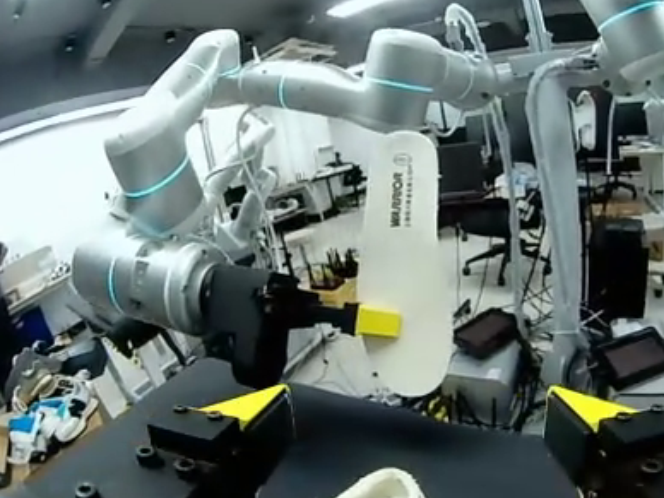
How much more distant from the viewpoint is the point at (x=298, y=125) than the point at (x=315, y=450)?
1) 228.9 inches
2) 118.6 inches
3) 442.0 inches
1) 228.9 inches
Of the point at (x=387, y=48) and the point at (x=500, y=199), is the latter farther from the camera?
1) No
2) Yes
2) Yes
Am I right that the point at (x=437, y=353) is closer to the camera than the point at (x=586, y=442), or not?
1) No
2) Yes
1) No
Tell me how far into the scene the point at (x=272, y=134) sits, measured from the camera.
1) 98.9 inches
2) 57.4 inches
2) 57.4 inches
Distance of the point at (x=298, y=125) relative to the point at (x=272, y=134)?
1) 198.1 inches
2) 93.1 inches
1) 198.1 inches
